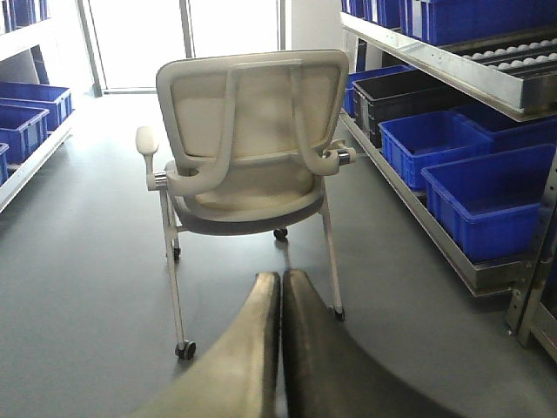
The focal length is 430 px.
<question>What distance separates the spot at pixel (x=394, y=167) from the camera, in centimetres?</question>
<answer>It's roughly 191.8 cm from the lens.</answer>
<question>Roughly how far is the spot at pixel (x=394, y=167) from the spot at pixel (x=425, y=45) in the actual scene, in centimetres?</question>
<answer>Looks like 57.1 cm.</answer>
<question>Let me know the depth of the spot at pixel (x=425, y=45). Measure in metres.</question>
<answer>Roughly 1.508 m from the viewpoint.</answer>
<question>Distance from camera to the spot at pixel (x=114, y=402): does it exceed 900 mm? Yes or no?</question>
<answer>yes</answer>
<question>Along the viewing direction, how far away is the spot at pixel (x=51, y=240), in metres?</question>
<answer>1.933 m, roughly.</answer>
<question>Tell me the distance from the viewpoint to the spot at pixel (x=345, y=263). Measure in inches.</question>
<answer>Close to 67.1 in.</answer>
